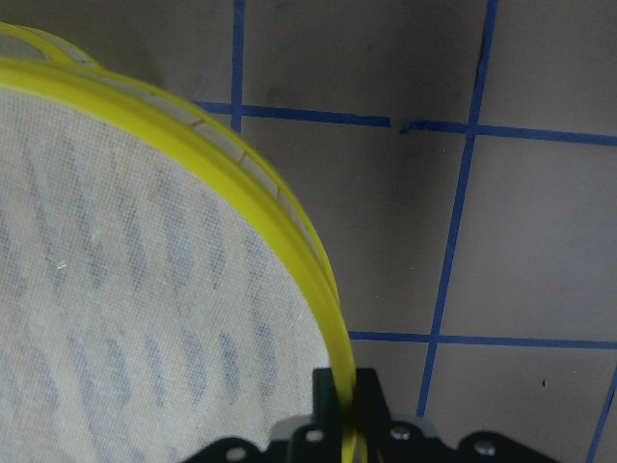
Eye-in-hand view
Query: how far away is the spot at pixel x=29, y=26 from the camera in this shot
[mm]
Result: From where the picture was taken, the spot at pixel x=29, y=26 is about 402 millimeters away.
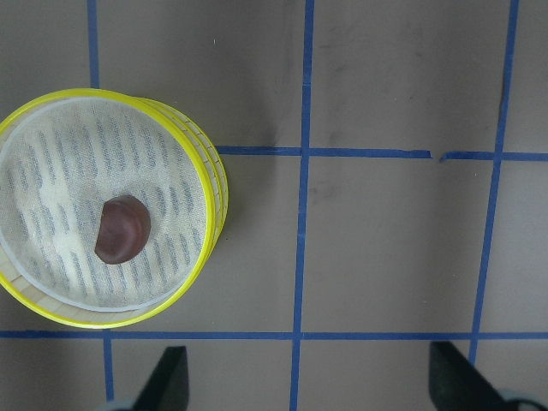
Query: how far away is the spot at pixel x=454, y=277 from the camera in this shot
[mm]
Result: From where the picture was taken, the spot at pixel x=454, y=277 is about 509 millimeters away.
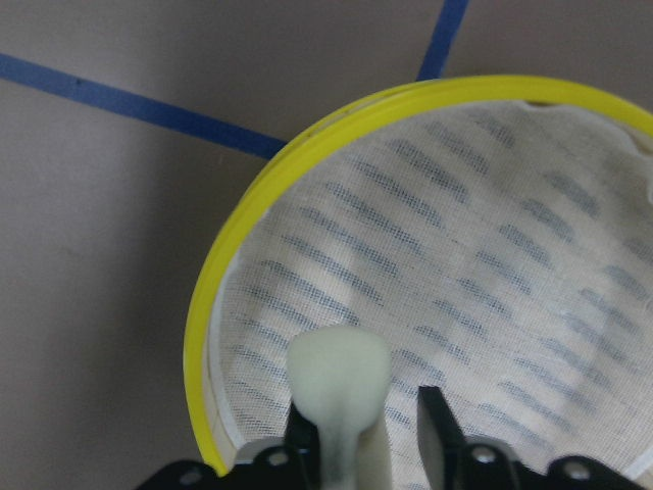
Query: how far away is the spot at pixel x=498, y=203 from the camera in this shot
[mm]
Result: From where the picture was taken, the spot at pixel x=498, y=203 is about 212 millimeters away.
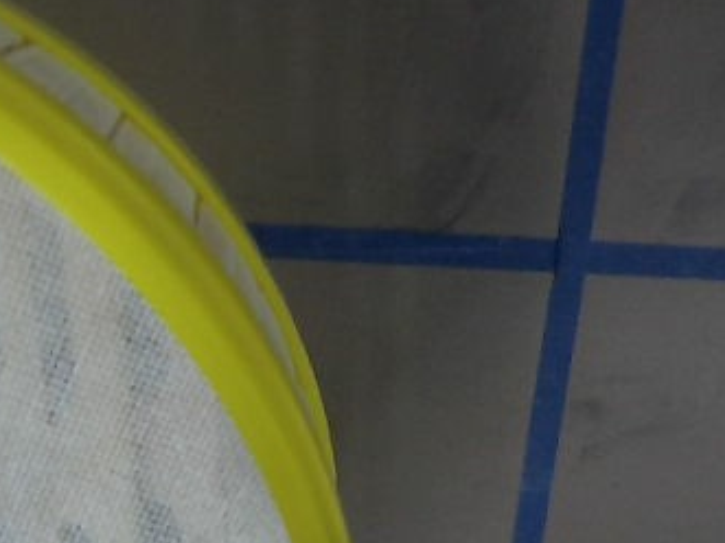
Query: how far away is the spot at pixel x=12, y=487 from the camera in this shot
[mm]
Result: From where the picture was taken, the spot at pixel x=12, y=487 is about 171 millimeters away.
